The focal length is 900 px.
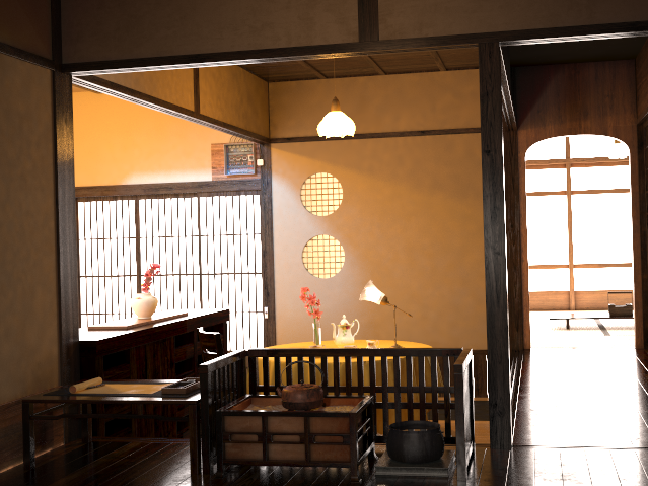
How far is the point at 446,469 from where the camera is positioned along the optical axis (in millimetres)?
3924

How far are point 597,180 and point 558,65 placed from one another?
8.57 metres

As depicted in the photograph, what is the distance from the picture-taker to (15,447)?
4.43 meters

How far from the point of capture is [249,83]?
8174 mm

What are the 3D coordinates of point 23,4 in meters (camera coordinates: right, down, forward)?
(-1.53, -1.21, 4.61)

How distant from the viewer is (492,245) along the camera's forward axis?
4403mm

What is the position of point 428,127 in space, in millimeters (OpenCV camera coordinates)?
(976, -1080, 8358)

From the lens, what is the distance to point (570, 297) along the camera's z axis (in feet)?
39.7

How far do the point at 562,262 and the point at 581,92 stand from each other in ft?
28.1

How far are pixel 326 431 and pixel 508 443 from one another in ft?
3.31

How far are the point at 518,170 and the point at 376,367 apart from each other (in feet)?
10.1

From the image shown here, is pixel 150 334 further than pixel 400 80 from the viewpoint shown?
No

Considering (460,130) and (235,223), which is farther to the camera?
(235,223)

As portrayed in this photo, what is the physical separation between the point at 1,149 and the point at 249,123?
391 cm

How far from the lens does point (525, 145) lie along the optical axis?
8.15 metres

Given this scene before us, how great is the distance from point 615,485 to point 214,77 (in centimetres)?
476

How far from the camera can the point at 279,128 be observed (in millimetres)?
8700

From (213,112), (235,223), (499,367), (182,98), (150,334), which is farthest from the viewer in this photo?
(235,223)

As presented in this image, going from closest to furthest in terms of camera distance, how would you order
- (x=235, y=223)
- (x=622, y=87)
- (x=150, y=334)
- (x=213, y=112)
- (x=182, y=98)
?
(x=150, y=334) → (x=182, y=98) → (x=213, y=112) → (x=622, y=87) → (x=235, y=223)

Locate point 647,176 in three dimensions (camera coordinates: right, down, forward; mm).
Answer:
(2865, -593, 7865)

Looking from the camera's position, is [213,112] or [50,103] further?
[213,112]

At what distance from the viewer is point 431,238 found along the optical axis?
8.36m

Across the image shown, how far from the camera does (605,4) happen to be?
4274mm
